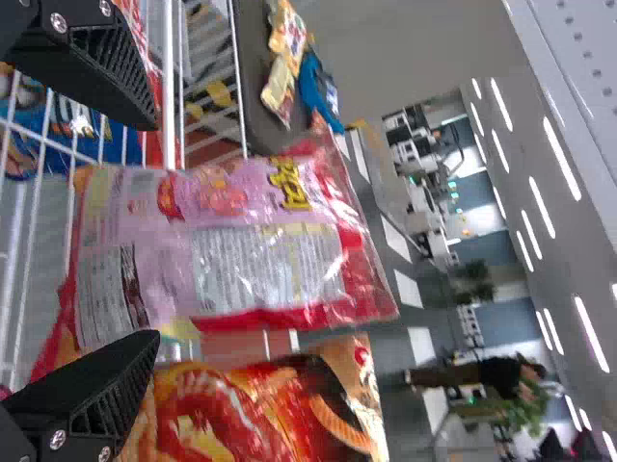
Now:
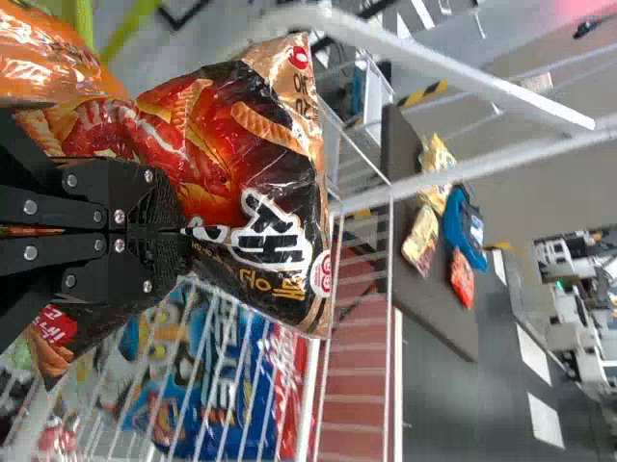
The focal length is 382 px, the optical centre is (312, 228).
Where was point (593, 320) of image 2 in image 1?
[438, 207]
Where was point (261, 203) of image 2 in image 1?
out of view
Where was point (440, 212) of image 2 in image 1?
[295, 74]
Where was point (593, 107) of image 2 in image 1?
out of view
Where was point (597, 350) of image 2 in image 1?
[442, 231]
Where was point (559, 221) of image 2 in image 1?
[402, 94]
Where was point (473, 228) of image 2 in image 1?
[329, 94]
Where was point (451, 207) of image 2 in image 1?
[305, 72]
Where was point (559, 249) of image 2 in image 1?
[409, 149]
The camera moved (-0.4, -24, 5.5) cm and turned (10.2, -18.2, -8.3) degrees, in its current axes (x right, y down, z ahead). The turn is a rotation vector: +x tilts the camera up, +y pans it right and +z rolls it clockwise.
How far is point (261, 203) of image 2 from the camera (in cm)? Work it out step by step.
Match in image 1: out of view, so can't triangulate
Depth ≈ 18.4 cm
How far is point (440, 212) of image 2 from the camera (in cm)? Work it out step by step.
Match in image 1: (295, 74)
Lens distortion: small
Corrected for the turn = (295, 74) rotated by (-10.2, 18.2, 8.3) degrees = (434, 152)
Parallax in y = 152 - 212 = -60 px
Pixels from centre = 152 - 228 = -76 px
Depth = (focal length × move down - pixels from centre × move ahead) / parallax = (382 × (-24) - (-76) × 5.5) / (-60) = (-9168 - (-418)) / (-60) = -8750 / (-60) = 145.8 cm
